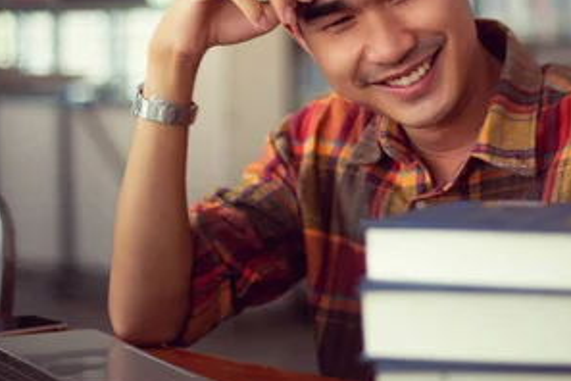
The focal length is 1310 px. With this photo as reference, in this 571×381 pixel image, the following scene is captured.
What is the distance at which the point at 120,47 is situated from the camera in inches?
261

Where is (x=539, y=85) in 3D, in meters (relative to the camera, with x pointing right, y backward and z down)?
(0.29, -1.48, -0.12)

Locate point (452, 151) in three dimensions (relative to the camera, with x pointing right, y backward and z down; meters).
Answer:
(0.20, -1.57, -0.05)

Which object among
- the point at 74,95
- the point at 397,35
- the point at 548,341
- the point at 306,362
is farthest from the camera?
the point at 74,95

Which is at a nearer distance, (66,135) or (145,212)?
(145,212)

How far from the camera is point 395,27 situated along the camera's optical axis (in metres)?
1.41

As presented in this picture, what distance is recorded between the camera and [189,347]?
1.61 metres

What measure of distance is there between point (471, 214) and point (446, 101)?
24.8 inches

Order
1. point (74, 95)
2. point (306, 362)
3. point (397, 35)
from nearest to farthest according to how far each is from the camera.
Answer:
1. point (397, 35)
2. point (306, 362)
3. point (74, 95)

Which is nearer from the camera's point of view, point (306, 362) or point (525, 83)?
point (525, 83)

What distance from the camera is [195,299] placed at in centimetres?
154

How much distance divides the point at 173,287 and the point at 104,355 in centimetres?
25

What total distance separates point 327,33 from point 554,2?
10.9 feet

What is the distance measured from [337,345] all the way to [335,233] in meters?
0.14

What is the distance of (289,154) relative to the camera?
167cm

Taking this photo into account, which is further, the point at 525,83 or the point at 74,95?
the point at 74,95

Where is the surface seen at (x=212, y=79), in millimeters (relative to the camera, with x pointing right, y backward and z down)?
(-330, -5909, -500)

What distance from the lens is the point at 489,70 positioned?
160 centimetres

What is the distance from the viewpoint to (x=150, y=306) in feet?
4.80

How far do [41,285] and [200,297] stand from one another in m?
4.73

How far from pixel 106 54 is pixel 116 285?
538 cm

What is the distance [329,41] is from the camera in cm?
143

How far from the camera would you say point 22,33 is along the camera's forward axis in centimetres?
708
